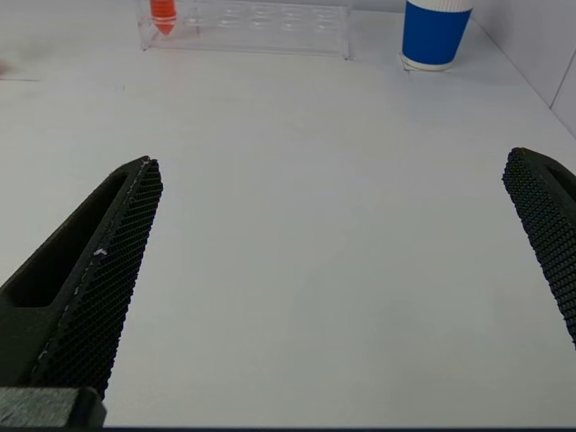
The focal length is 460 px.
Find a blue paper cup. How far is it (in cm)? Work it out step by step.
Location: (439, 8)
Edge pixels: (405, 17), (467, 22)
Size in pixels = sqrt((467 - 405)^2 + (22 - 17)^2) = 62 px
True size: about 6.3 cm
Depth = focal length * true size / size in pixels = 460 * 6.3 / 62 = 46.7 cm
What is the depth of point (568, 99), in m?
0.424
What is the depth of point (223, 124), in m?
0.401
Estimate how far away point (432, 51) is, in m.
0.491
